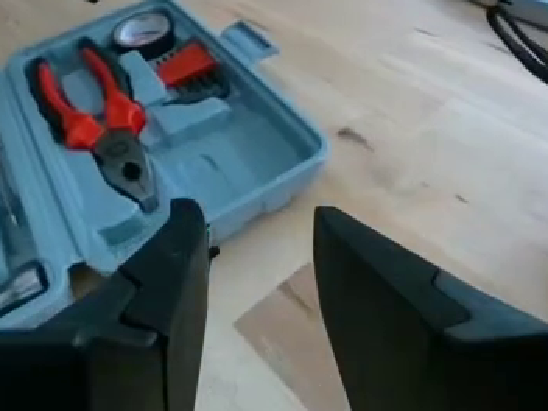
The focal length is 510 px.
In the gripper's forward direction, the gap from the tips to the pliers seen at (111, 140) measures 6 in.
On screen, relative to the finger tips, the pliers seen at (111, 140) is higher.
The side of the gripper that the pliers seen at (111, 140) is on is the left.
